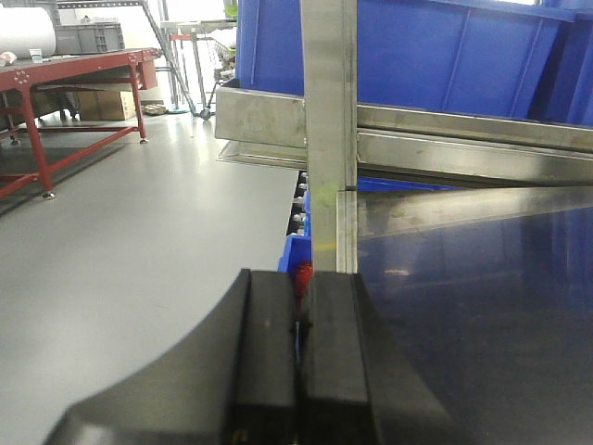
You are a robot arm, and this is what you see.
Estimate the distance between the camera and the surface at (526, 65). Round it. Don't use digits.
=> Sixty-six centimetres
Estimate the distance between the camera and the surface at (480, 15). Round it. Don't use digits.
=> Sixty-three centimetres
Estimate the distance between the camera and the surface at (317, 311). Round it. Don't use digits.
=> Ten centimetres
Estimate the distance between the camera and the surface at (514, 378). Round it. Don't use digits.
=> Twenty-nine centimetres
Estimate the distance between the camera and the surface at (528, 140). Round it. Don't use digits.
=> Sixty centimetres
